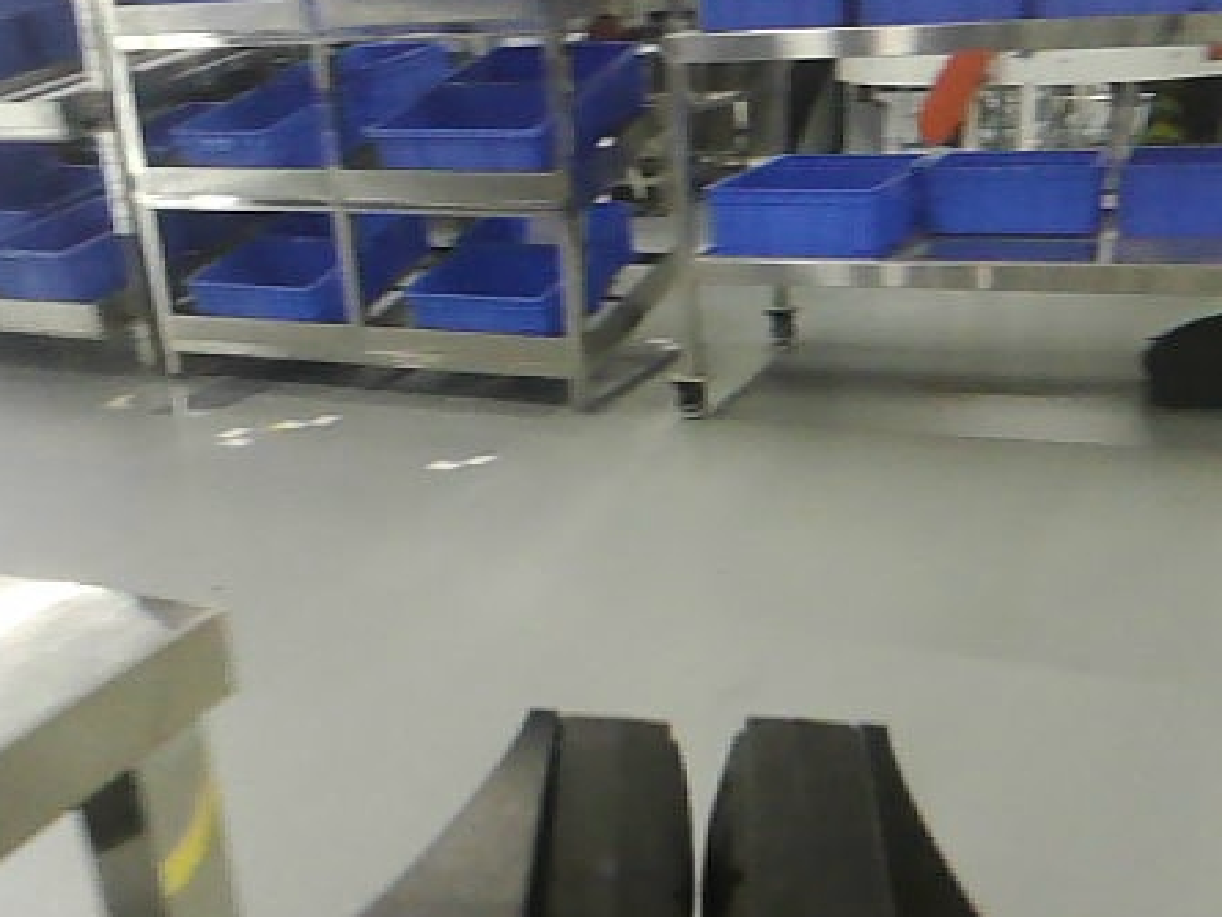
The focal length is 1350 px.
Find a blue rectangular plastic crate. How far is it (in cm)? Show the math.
Location: (973, 190)
Endpoints: (921, 193), (1099, 193)
Size in the image = 1099 - 921 = 178 px
Physical size ~ 39.5 cm
Depth = focal length * physical size / size in the image = 1350 * 39.5 / 178 = 299.6 cm
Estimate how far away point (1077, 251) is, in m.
2.92
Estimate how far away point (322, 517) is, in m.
2.68
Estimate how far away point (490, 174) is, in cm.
310.8
